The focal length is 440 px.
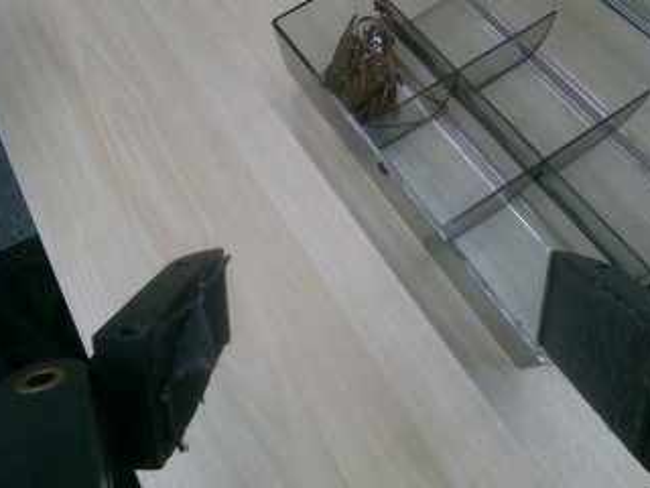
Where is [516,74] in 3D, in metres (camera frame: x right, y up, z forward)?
(0.100, 0.088, 0.225)

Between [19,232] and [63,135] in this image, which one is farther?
[19,232]

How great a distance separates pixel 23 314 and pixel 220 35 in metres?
0.24

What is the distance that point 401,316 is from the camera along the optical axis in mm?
193

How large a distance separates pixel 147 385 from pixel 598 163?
8.47 inches

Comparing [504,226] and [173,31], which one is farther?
[173,31]

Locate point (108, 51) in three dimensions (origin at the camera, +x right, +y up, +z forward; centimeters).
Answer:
(-13.0, 11.6, 26.9)

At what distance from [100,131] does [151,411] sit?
22.6 centimetres

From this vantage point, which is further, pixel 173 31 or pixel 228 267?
pixel 173 31

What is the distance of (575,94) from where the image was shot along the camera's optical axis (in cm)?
21.6

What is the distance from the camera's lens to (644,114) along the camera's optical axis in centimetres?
20.8

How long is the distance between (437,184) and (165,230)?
136 millimetres

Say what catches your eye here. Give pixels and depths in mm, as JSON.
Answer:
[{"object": "trinket", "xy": [366, 66], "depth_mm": 206}]

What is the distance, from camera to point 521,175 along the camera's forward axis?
181 mm

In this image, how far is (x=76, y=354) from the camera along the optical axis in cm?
30.4

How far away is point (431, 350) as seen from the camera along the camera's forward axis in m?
0.19

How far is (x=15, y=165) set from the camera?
250 millimetres

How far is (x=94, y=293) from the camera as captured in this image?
21.7 centimetres
